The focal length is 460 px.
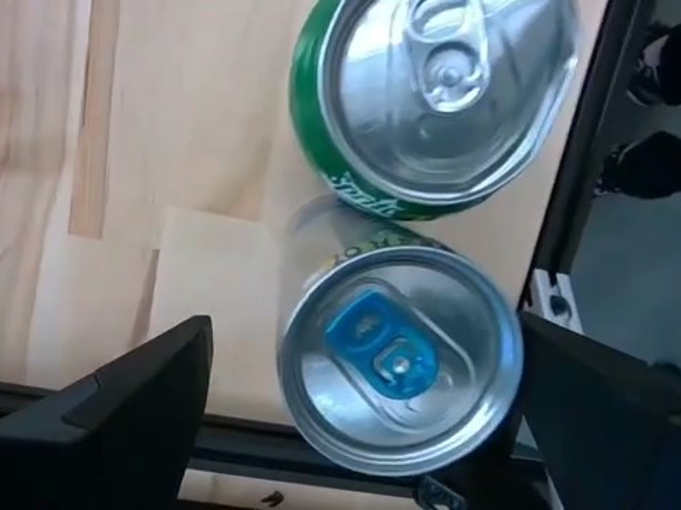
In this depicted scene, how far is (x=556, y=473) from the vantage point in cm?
8.9

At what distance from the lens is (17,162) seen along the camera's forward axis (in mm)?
200

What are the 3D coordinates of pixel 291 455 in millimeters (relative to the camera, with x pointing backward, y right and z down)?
(-230, -25, 101)

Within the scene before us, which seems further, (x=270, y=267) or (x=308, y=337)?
(x=270, y=267)

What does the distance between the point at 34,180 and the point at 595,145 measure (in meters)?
0.27

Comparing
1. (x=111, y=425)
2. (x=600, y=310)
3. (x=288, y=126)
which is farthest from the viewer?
(x=600, y=310)

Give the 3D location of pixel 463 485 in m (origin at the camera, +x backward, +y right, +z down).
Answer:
(-0.233, 0.061, 0.116)

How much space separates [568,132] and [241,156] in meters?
0.16

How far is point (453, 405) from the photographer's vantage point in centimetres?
9.8

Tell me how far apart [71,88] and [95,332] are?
11.5cm

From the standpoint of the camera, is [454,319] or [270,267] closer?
[454,319]

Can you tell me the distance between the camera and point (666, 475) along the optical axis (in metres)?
0.07

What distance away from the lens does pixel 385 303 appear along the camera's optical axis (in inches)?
3.72

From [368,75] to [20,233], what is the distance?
0.637 feet

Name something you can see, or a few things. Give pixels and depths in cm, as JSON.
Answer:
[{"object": "green can", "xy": [444, 98], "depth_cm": 9.3}]

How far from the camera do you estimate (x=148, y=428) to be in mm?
72

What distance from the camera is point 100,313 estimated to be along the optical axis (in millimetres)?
219

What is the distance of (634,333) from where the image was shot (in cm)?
118.3
